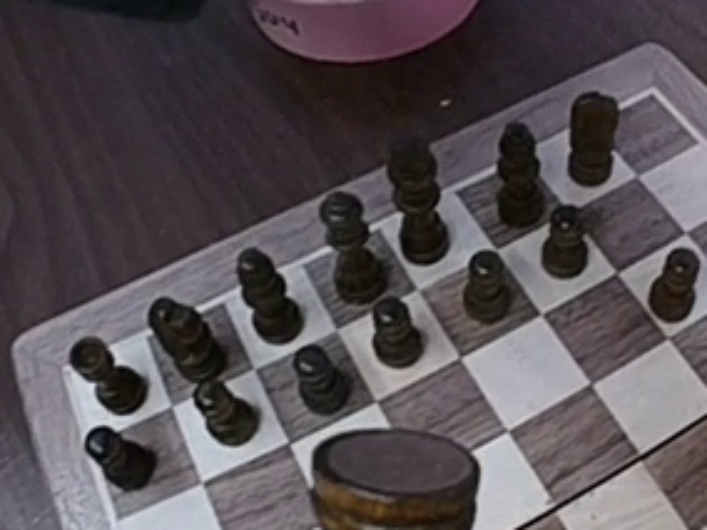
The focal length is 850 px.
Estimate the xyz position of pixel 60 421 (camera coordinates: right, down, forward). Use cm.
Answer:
(-10.0, 5.6, 27.8)

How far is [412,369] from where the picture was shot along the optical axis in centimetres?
27.1

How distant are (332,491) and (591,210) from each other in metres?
0.23

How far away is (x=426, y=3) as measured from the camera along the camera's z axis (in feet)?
1.19

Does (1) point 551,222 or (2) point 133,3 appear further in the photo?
(1) point 551,222

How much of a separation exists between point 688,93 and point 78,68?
29.4cm

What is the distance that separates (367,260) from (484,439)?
69mm

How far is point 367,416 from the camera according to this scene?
0.869 ft

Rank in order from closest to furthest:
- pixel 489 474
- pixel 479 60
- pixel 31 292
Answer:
pixel 489 474
pixel 31 292
pixel 479 60

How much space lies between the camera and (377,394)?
269mm

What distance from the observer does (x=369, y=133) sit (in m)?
0.36

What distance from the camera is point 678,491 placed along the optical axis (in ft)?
0.77

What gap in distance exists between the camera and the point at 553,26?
1.241 ft

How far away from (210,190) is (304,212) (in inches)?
2.42

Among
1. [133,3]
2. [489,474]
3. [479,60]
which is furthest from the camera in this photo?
[479,60]

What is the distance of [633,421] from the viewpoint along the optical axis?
0.25m

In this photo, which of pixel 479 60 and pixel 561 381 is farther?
pixel 479 60

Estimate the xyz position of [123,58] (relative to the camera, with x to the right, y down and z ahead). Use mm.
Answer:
(-118, -103, 409)

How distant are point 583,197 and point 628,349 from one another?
62 millimetres

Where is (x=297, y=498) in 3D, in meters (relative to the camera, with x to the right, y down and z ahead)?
(-0.017, 0.072, 0.253)

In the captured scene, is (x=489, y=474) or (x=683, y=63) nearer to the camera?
(x=489, y=474)

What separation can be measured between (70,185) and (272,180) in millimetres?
95

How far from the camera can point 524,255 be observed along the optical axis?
0.29 metres
